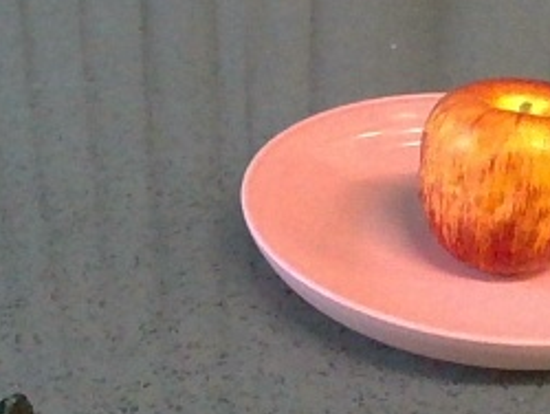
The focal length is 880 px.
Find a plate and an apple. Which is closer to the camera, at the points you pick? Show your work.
Plate: pixel (331, 208), depth ≈ 36.9 cm
Apple: pixel (518, 148), depth ≈ 29.2 cm
Comparison: 29.2 < 36.9
Closer: apple
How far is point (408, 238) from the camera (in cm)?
35.4
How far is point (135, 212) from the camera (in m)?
0.383
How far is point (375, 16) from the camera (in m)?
0.644
